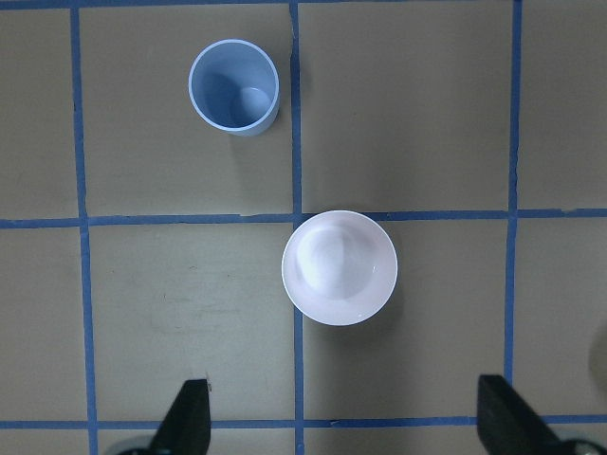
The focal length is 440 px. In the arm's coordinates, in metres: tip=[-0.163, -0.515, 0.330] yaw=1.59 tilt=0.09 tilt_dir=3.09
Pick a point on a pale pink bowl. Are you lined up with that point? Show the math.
Pale pink bowl: at (339, 268)
Spot straight below the gripper: (318, 273)
Offset right in the image ~ 0.024 m
Offset up in the image ~ 0.005 m
Image right, in the arm's axes = (cos(yaw), sin(yaw)) = (cos(1.59), sin(1.59)) = (-0.019, 1.000)
Image up, in the arm's axes = (-sin(yaw), cos(yaw)) = (-1.000, -0.019)
Move = offset right * image right + offset up * image up = 0.024 * (-0.019, 1.000) + 0.005 * (-1.000, -0.019) = (-0.005, 0.024) m
New position = tip + move = (-0.163, -0.515) + (-0.005, 0.024) = (-0.168, -0.491) m
Length of the move = sqrt((-0.005)**2 + 0.024**2) = 0.025 m
Lined up (within 0.02 m)? 0.025 >= 0.02, so no
